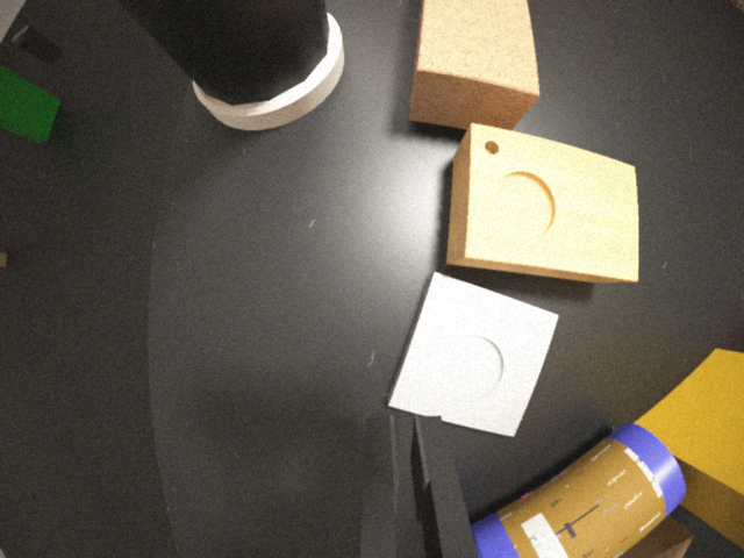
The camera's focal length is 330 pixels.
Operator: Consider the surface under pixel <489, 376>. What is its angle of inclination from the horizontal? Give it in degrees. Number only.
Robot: 0
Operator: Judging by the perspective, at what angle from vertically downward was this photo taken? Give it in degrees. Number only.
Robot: 2
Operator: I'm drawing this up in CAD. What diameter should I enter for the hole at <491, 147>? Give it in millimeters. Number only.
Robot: 7
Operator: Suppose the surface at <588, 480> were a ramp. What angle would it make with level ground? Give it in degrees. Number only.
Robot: 81
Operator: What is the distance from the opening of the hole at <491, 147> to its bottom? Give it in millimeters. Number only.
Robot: 7
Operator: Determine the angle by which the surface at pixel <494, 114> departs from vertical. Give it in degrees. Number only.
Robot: 0
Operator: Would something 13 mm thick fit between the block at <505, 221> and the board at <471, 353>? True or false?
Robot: false
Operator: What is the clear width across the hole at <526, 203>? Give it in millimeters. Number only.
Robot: 29
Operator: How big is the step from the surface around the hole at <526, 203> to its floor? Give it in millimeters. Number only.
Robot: 4
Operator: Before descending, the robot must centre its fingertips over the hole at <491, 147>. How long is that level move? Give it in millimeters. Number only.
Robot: 119
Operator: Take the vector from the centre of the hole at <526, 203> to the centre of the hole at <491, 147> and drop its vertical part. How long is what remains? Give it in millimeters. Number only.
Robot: 27
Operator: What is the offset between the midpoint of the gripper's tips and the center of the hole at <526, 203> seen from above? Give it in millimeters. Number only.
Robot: 103
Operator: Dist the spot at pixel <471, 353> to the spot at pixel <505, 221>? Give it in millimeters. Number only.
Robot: 65
